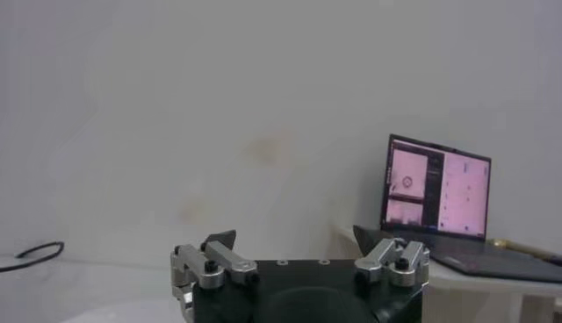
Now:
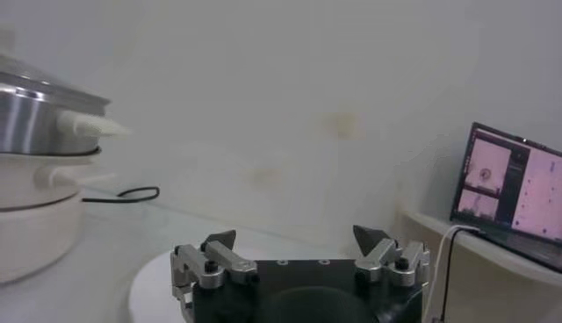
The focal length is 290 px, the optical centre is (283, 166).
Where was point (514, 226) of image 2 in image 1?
[439, 228]
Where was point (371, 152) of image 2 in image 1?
[298, 173]
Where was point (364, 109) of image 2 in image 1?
[286, 131]
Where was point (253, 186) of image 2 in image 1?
[178, 224]
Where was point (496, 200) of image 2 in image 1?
[420, 206]
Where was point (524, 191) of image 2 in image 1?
[444, 194]
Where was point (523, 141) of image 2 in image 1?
[437, 147]
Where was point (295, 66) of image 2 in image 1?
[209, 96]
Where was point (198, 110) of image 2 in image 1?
[107, 151]
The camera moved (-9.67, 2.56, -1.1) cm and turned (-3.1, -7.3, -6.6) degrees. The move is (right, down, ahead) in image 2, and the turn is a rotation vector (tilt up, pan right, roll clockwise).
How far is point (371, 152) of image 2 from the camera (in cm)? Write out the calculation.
Same point in image 1: (298, 173)
Lens distortion: small
Without the rotation = (298, 173) rotated by (3.1, 7.3, 6.6) degrees = (335, 161)
Shift in x = 335 − 371 = -36 px
Pixels from centre = 335 − 283 = 52 px
Depth = (focal length × move right − pixels from centre × move ahead) / shift = (290 × (-9.67) − 52 × (-1.1)) / (-36) = (-2804.3 − (-57.2)) / (-36) = -2747.1 / (-36) = 76.3 cm
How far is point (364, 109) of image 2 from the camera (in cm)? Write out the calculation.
Same point in image 1: (286, 131)
Lens distortion: small
Without the rotation = (286, 131) rotated by (3.1, 7.3, 6.6) degrees = (328, 117)
Shift in x = 328 − 364 = -36 px
Pixels from centre = 328 − 283 = 45 px
Depth = (focal length × move right − pixels from centre × move ahead) / shift = (290 × (-9.67) − 45 × (-1.1)) / (-36) = (-2804.3 − (-49.5)) / (-36) = -2754.8 / (-36) = 76.5 cm
